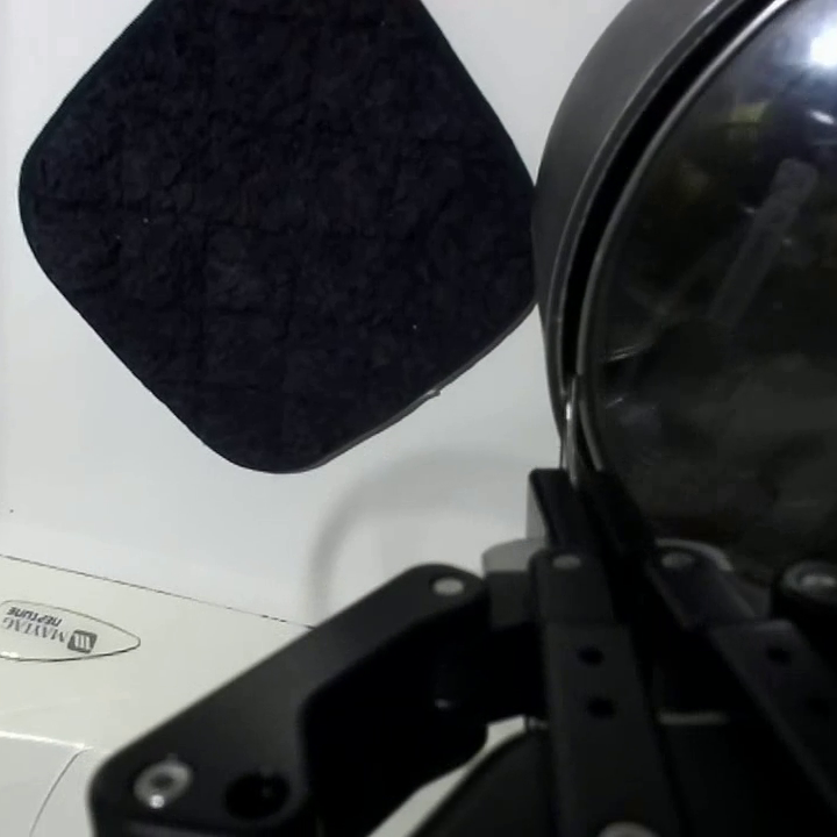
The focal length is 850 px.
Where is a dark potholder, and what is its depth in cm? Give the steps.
Pixel: (277, 187)
Edge pixels: (100, 335), (465, 73)
Size in pixels = sqrt((465 - 100)**2 + (335 - 73)**2) = 449 px
Physical size ~ 16.3 cm
Distance from the camera = focal length * physical size / size in pixels = 850 * 16.3 / 449 = 30.9 cm
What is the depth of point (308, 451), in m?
0.340
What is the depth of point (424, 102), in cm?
27.4
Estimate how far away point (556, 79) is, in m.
0.274
